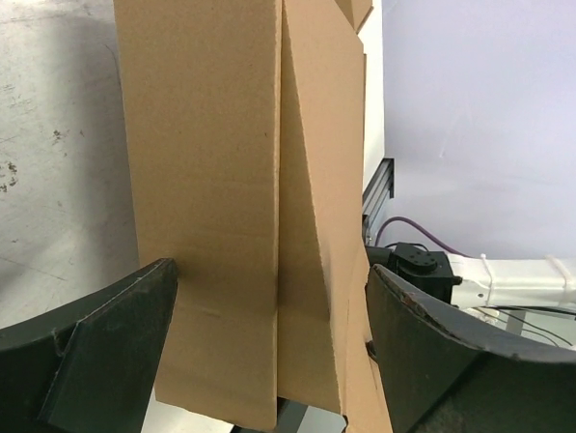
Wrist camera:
Which is nearer in depth, pixel (x=108, y=270) or pixel (x=113, y=361)?
(a) pixel (x=113, y=361)
(b) pixel (x=108, y=270)
Answer:
a
What is the depth value of pixel (x=138, y=376)?
(a) 4.4 inches
(b) 7.9 inches
Answer:
a
How much distance separates the camera from pixel (x=185, y=421)?
(a) 6.9 inches
(b) 10.2 inches
(c) 4.7 inches
(d) 3.2 inches
Answer:
b
